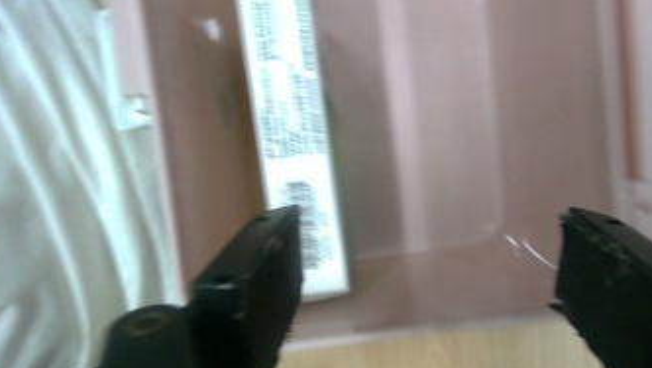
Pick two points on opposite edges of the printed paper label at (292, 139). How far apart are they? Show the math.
Real span ≈ 2.9 cm
Edge pixels: (258, 144), (328, 134)
Apparent span = √((328 - 258)² + (144 - 134)²) = 71 px
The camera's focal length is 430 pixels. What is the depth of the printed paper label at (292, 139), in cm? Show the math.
Depth = focal length · real span / apparent span = 430 · 2.9 / 71 = 17.6 cm
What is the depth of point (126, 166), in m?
0.278
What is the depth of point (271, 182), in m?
0.175
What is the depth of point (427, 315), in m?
0.280
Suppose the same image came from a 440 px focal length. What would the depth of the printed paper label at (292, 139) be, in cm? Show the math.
Depth = focal length · real span / apparent span = 440 · 2.9 / 71 = 18.0 cm
